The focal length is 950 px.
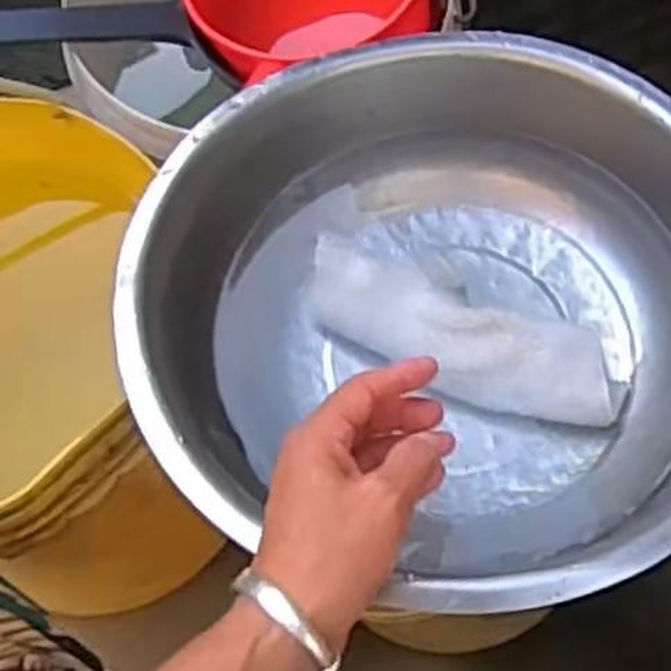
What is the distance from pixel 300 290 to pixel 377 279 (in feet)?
0.202

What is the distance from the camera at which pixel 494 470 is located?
569 millimetres

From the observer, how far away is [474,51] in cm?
59.1

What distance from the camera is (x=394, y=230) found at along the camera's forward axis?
25.58 inches

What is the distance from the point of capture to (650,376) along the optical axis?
1.872ft

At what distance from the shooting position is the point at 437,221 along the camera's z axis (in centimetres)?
65.2

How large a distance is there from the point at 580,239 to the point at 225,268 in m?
0.233

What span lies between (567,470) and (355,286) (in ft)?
0.563

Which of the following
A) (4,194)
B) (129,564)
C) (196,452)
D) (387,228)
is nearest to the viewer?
(196,452)

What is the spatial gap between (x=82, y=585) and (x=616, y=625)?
462mm

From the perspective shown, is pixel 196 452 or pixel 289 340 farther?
pixel 289 340

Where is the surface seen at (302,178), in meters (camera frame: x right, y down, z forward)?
(-0.022, -0.108, 0.649)

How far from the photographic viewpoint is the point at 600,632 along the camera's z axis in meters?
0.853

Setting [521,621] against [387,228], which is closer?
[387,228]

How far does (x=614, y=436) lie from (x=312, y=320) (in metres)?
0.206

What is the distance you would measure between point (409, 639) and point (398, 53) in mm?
527

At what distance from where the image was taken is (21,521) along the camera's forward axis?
61.1 cm

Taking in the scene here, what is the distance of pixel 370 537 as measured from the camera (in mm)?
377

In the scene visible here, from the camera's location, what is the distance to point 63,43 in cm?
76.4

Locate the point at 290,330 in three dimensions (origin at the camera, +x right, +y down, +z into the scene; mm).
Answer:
(-28, -4, 625)

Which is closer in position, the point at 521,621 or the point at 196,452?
the point at 196,452

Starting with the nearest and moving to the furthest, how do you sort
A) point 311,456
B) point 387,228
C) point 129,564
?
point 311,456 → point 387,228 → point 129,564

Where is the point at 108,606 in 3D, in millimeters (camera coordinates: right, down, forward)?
(-191, 230, 891)
